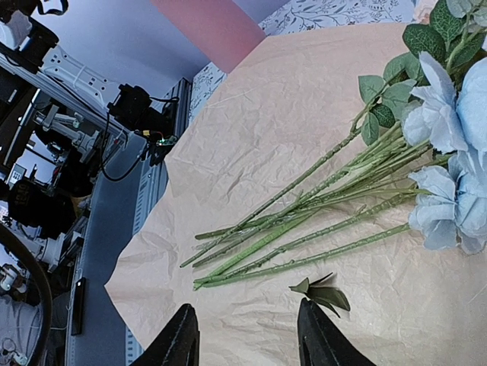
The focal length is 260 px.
<question>Find the distance between the blue bloom seen at (449,215) and the camera.
A. 0.210 m
B. 0.122 m
C. 0.041 m
D. 0.071 m</question>
<answer>B</answer>
<question>The blue bloom seen at (449,215) is the target. How far do I shift sideways and vertically to align?
A. 0.122 m left, then 0.017 m up
B. 0.122 m right, then 0.017 m up</question>
<answer>B</answer>
<question>Lateral shift needed to align the end effector with the paper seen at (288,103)?
A. 0.055 m left
B. 0.055 m right</question>
<answer>B</answer>
<question>Tell me whether the jaws would still fall short of the paper once pushed 0.4 m along their axis.
A. Yes
B. No</question>
<answer>B</answer>
<question>Self-check: in my camera frame, up or down to aim at the paper?
A. down
B. up</question>
<answer>B</answer>
